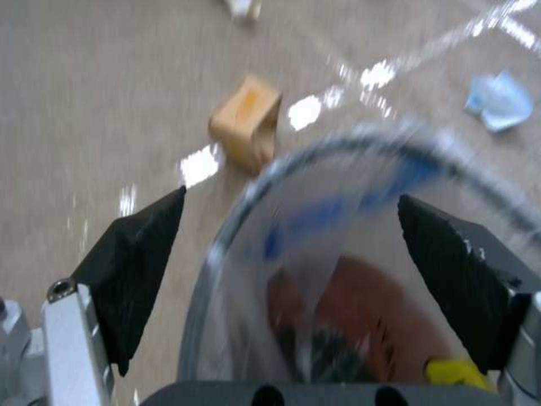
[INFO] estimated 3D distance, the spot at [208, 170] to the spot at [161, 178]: 8 cm
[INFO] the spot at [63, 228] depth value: 43 cm
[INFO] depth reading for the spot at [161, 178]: 49 cm
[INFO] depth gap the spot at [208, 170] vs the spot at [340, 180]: 29 cm
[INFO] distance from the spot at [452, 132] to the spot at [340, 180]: 50 cm
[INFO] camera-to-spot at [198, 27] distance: 69 cm
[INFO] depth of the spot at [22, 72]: 58 cm
